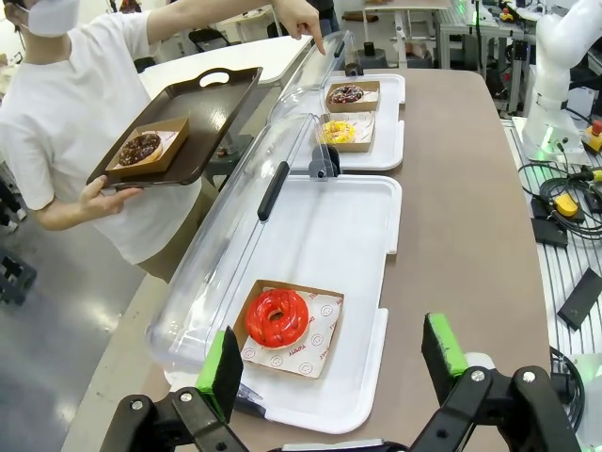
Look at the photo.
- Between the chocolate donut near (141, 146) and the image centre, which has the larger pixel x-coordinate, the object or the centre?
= the centre
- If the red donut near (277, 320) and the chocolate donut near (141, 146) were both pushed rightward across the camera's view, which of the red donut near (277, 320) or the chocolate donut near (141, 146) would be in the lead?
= the red donut
